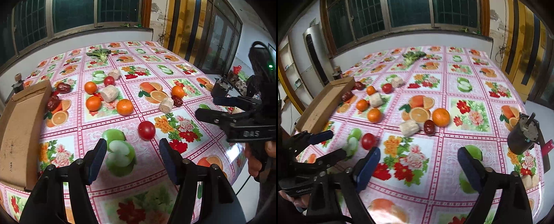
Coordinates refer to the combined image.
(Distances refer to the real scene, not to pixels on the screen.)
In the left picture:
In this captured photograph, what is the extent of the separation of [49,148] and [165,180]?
20.9 centimetres

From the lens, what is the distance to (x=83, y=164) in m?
0.070

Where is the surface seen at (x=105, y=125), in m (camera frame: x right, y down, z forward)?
(-0.052, 0.024, 0.195)

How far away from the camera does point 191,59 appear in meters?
1.343

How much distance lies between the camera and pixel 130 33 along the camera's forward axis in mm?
1133

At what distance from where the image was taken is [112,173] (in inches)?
5.34

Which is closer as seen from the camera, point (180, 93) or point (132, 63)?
point (180, 93)

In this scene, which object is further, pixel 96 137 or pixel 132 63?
pixel 132 63

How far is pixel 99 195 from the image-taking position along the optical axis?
109mm

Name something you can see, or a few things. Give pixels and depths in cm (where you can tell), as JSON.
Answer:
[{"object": "broccoli", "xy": [101, 53], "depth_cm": 40.8}, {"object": "red tomato", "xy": [146, 130], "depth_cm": 16.5}, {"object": "cardboard box", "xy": [22, 129]}]

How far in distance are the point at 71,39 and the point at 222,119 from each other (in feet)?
4.897

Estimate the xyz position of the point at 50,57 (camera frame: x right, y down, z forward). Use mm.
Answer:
(-1063, -724, 923)

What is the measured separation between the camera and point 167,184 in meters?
0.122

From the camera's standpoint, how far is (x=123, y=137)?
0.590 ft

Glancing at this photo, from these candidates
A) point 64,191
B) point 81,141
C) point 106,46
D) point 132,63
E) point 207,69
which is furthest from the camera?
point 207,69

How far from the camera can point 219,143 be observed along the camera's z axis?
6.32 inches

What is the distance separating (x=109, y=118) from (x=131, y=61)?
300mm

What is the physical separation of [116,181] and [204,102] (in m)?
0.300
